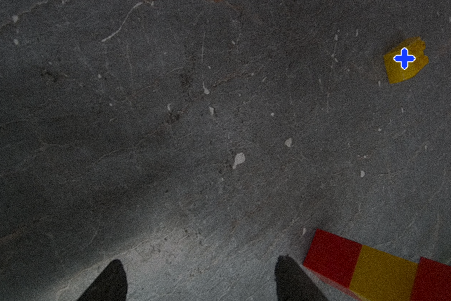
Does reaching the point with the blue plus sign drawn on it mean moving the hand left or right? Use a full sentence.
In the photo, the point with the blue plus sign drawn on it is found to the right of the gripper.

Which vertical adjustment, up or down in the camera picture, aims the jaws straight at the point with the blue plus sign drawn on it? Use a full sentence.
To be aimed dead at the point with the blue plus sign drawn on it, I should move in my camera view up.

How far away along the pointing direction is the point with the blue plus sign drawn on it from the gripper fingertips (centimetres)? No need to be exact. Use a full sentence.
Measured along the approach axis, the fingertips are short of the point with the blue plus sign drawn on it by 21 cm.

